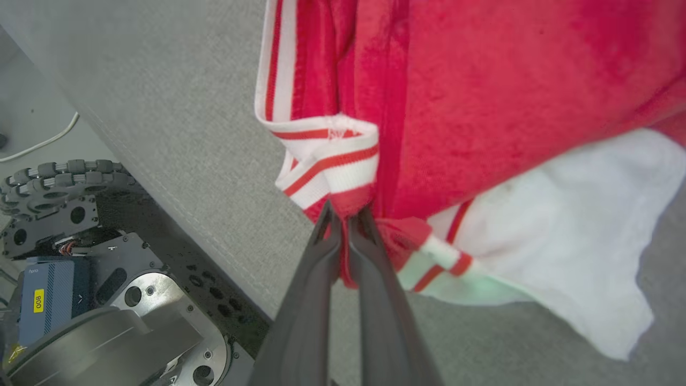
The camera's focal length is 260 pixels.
<question>Give me the depth of the point at (350, 332). I need it in cm. No need to be exact. Number only.</question>
<answer>14</answer>
<question>Depth ordering question: the point at (102, 262) in front of the point at (493, 372) relative to the camera? Reply YES or NO.</question>
<answer>NO</answer>
<question>Give the 3D distance separating the point at (143, 17) and the point at (99, 27). I need it in cm. No need to be exact. Number only.</question>
<answer>4</answer>
<question>From where this photo was taken, how far away is the point at (286, 223)? I need it in cm. No need to be exact. Number only.</question>
<answer>15</answer>
<question>When you look at this photo, can you tell me which of the two, the point at (99, 27) or the point at (75, 181), is positioned farther away from the camera that took it?</question>
<answer>point at (75, 181)</answer>
